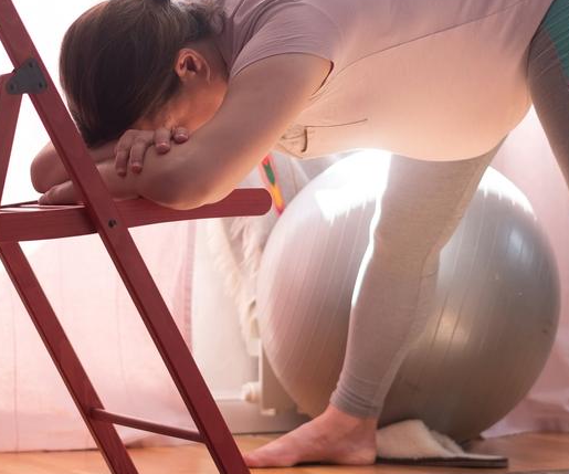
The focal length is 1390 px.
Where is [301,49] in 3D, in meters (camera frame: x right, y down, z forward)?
(0.02, -0.22, 1.61)

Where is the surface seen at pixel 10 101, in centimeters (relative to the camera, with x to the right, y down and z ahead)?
(-33, -16, 164)

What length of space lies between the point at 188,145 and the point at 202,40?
0.21 metres

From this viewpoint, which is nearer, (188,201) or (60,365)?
(188,201)

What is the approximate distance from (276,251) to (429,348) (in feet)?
1.20

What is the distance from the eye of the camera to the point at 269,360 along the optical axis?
2861mm

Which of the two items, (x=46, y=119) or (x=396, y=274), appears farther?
(x=396, y=274)

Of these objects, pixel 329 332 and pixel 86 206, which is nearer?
pixel 86 206

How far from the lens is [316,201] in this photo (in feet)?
9.01

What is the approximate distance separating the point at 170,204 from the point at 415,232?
2.80 ft

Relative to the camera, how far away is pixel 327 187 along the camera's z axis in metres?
2.77

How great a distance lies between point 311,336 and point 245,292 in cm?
42

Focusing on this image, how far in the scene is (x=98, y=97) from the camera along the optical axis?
5.74 ft

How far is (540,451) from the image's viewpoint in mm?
2893

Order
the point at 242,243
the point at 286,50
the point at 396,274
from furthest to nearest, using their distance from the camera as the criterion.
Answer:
1. the point at 242,243
2. the point at 396,274
3. the point at 286,50

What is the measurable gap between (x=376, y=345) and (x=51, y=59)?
0.87 m

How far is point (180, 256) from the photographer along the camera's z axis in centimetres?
290

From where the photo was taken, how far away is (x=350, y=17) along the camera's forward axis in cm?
172

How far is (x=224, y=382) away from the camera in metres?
3.11

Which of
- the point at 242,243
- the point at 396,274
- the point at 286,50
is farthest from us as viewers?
the point at 242,243

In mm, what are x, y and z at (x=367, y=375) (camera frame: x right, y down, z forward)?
(148, 247, 2529)

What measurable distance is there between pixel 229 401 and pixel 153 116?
4.53 ft

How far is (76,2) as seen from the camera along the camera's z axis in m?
2.79
